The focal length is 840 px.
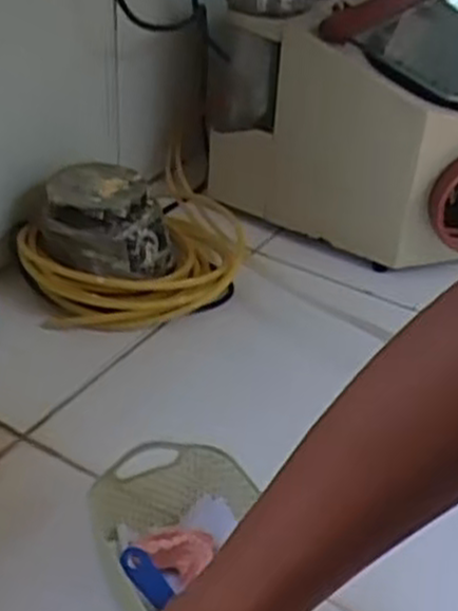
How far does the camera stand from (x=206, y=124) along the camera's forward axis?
110.4 centimetres

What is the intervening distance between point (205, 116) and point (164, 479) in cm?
59.3

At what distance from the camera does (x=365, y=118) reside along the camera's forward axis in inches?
35.94

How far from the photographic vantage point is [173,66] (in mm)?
1003

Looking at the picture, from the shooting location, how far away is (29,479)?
0.686m

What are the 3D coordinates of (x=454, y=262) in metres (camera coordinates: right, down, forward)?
(0.255, -0.047, 0.966)

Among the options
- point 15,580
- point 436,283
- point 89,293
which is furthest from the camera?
point 436,283

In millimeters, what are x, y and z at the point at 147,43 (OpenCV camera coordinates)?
(-90, -284, 958)

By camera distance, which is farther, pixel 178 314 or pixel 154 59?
pixel 154 59

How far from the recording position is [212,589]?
0.333 metres

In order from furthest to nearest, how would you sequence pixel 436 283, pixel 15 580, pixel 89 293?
pixel 436 283
pixel 89 293
pixel 15 580

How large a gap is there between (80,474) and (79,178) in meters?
0.343

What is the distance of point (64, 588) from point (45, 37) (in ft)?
1.999

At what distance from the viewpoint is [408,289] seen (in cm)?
95.6

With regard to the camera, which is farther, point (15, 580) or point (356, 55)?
point (356, 55)

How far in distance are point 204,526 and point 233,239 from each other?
1.479 feet

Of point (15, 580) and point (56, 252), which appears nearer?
point (15, 580)

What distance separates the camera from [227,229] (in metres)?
1.022

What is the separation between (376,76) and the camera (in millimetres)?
869

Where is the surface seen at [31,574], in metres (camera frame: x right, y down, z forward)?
(-0.145, 0.197, 0.595)

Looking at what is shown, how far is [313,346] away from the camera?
85.3 centimetres

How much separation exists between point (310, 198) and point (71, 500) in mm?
530

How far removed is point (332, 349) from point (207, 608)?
1.757 ft
